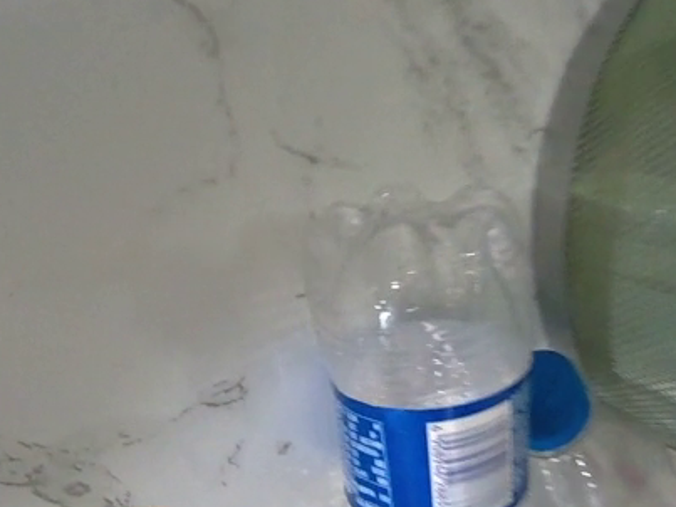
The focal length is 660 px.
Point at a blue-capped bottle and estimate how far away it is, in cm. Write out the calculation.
Position in the image: (421, 306)
Opposite edges: (341, 442), (526, 410)
Size in the image = sqrt((526 - 341)^2 + (442 - 410)^2) = 188 px
Physical size ≈ 5.1 cm
Depth = focal length * physical size / size in the image = 660 * 5.1 / 188 = 17.9 cm
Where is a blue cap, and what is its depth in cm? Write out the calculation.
Position in the image: (559, 395)
Opposite edges: (558, 449), (561, 355)
Size in the image = sqrt((561 - 558)^2 + (449 - 355)^2) = 94 px
Physical size ≈ 3.1 cm
Depth = focal length * physical size / size in the image = 660 * 3.1 / 94 = 21.8 cm
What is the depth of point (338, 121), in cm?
18.7
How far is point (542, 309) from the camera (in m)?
0.251
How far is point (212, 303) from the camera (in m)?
0.178
